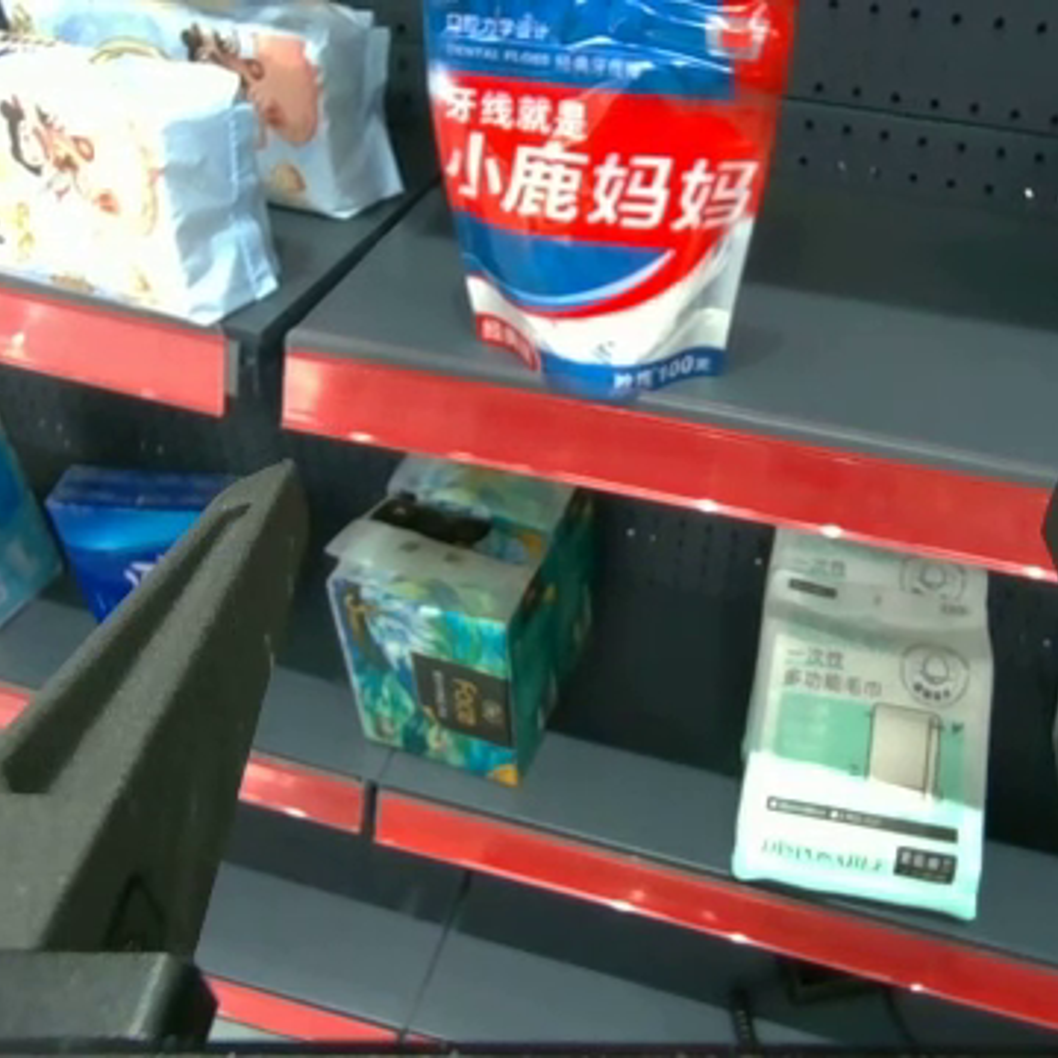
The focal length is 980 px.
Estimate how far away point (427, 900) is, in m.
0.99
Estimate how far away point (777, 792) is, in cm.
68.1
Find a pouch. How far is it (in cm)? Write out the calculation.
Pixel: (612, 177)
Edges: (448, 198), (762, 198)
Span in pixels = 762 - 448 = 314 px
Real span ≈ 13.4 cm
Distance from the camera = focal length × real span / span in pixels = 980 × 13.4 / 314 = 41.8 cm
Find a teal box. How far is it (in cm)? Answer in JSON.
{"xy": [454, 601], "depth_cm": 61.6}
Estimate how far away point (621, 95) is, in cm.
37.3
